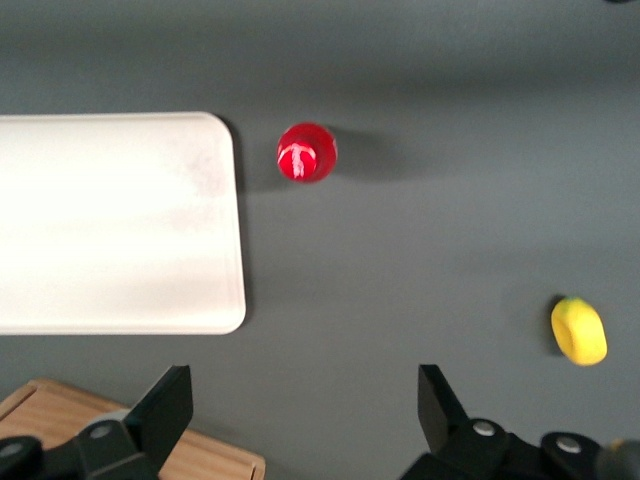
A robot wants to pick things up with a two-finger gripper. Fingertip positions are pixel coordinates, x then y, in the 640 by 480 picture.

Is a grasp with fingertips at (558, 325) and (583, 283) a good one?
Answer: No

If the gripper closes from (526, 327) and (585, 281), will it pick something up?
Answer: No

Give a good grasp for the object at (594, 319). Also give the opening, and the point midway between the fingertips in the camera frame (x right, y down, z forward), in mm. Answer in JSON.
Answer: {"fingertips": [[542, 336], [604, 320]], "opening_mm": 75, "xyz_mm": [304, 107, 466]}

